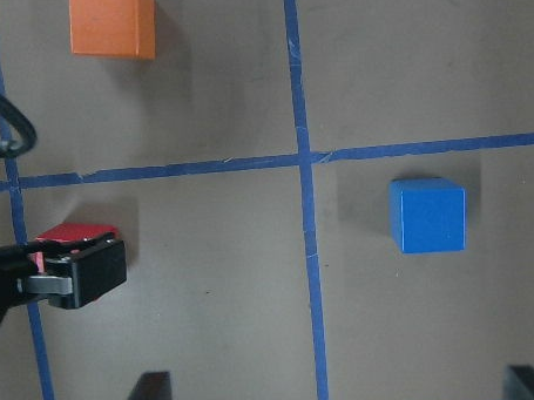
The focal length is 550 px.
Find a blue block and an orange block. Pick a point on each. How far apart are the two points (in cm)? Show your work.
Blue block: pixel (427, 207), depth ≈ 41.1 cm
Orange block: pixel (112, 17), depth ≈ 39.0 cm
Difference across the image ≈ 26.8 cm
Depth difference = 41.1 − 39.0 = 2.1 cm
Total distance = √(difference across the image² + depth difference²) = √(26.8² + 2.1²) = 26.9 cm
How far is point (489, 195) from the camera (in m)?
0.461
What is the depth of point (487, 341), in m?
0.482
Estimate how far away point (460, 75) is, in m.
0.445
